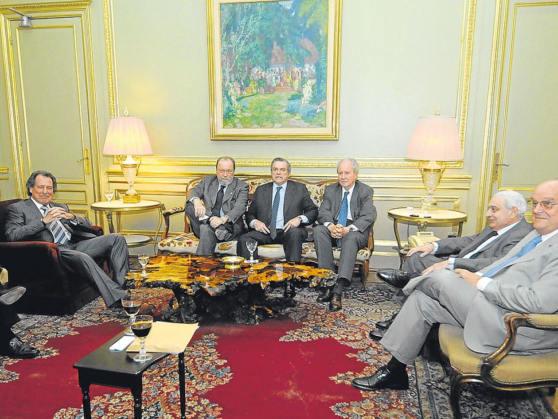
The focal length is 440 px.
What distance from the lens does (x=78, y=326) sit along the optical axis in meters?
3.42

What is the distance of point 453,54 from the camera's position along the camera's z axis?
4.76 m

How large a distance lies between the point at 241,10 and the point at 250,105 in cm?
105

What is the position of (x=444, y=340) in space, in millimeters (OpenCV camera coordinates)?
(843, 669, 2323)

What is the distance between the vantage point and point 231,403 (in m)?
2.43

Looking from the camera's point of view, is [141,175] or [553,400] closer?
[553,400]

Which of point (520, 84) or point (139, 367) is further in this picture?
point (520, 84)

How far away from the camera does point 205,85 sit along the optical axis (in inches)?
205

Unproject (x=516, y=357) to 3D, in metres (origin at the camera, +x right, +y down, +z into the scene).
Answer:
(1.08, 0.68, 2.10)

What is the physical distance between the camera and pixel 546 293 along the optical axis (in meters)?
2.05

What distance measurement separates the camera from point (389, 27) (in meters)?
4.81

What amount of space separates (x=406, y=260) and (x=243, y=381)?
5.22 feet

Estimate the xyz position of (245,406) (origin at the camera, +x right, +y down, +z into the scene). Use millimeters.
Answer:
(-182, 1065, 2404)

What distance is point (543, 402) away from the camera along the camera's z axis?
252 centimetres

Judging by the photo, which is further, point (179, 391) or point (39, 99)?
point (39, 99)

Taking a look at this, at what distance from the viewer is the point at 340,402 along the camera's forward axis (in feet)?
8.07

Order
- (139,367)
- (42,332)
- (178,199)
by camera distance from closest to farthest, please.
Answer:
(139,367) < (42,332) < (178,199)

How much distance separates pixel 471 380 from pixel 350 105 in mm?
3497

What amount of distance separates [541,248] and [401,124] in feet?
9.70

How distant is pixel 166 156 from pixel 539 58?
4.23 metres

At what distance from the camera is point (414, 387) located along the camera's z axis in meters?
2.65

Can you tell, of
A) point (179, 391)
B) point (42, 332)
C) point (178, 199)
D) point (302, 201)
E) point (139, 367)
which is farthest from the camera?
point (178, 199)

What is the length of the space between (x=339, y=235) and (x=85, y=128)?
11.6 ft
